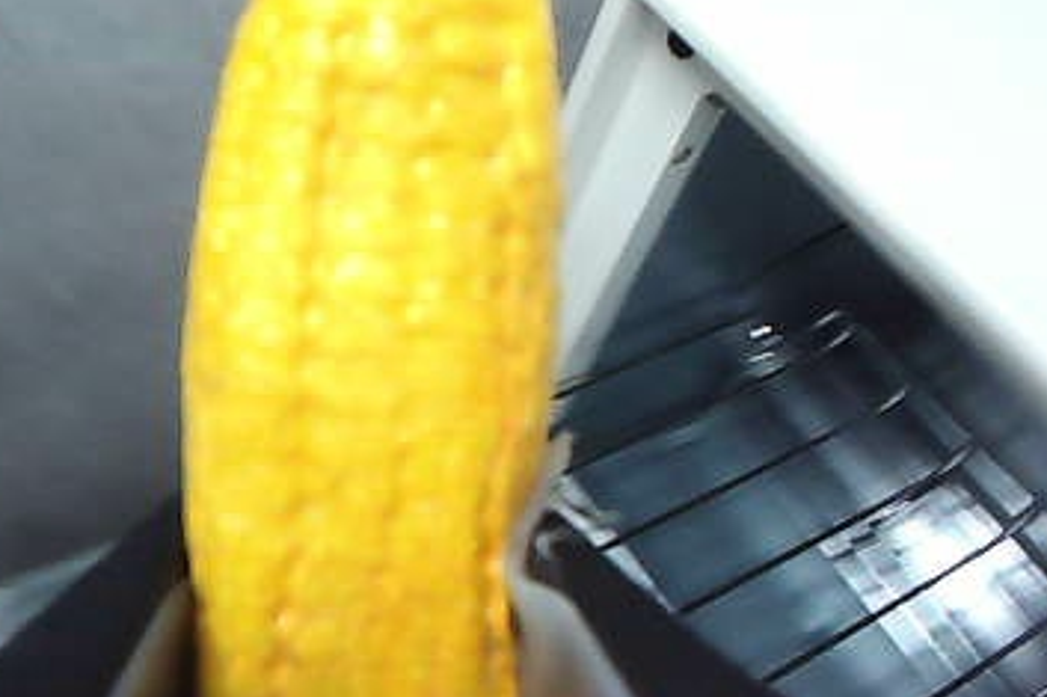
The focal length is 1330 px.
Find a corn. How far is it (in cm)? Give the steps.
Position in the image: (378, 215)
Endpoints: (184, 414), (543, 428)
Apparent size = sqrt((543 - 184)^2 + (428 - 414)^2) = 359 px
Actual size: about 3.0 cm
Distance from the camera = focal length * actual size / apparent size = 1330 * 3.0 / 359 = 11.1 cm
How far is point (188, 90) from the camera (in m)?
0.542
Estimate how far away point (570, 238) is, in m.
0.340
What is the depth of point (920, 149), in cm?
26.3
